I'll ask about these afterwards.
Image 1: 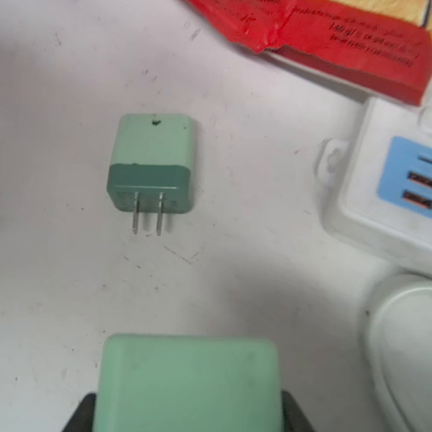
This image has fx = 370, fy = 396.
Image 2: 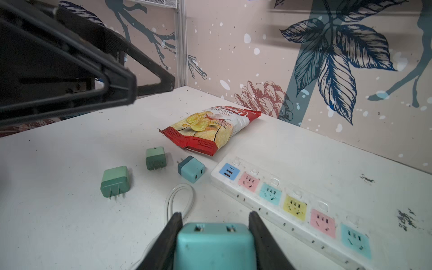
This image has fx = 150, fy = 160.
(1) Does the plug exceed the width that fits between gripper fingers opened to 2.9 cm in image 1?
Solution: Yep
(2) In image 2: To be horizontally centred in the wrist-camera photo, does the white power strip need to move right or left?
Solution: Left
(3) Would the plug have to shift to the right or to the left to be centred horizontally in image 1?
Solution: Right
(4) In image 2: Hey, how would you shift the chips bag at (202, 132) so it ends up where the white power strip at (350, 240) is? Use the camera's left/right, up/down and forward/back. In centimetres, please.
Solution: Right 22.6 cm, then down 14.6 cm, then back 16.1 cm
